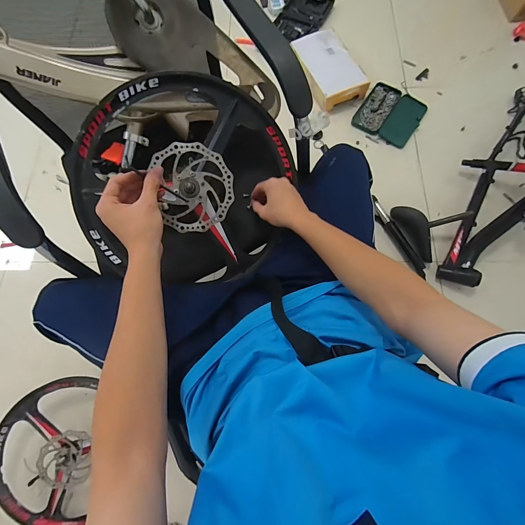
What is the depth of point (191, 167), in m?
0.499
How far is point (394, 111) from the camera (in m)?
1.188
